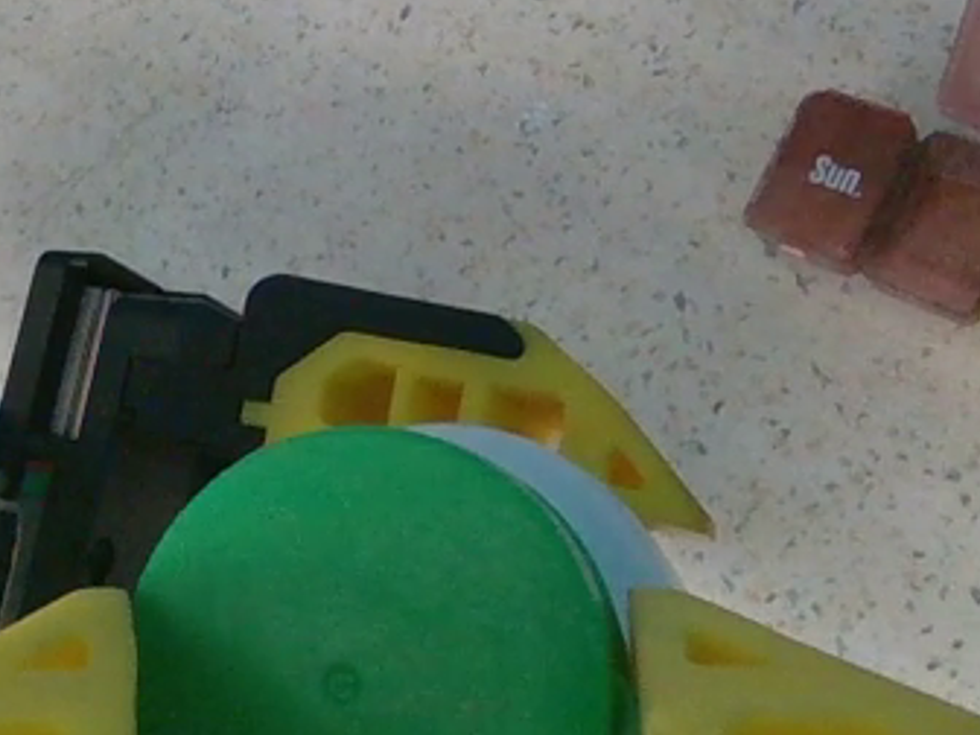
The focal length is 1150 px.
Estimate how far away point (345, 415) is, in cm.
16.3
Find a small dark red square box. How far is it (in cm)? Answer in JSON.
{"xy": [870, 208], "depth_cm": 26.3}
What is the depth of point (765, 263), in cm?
29.5
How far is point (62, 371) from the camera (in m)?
0.171
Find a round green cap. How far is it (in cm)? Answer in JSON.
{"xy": [374, 698], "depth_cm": 7.3}
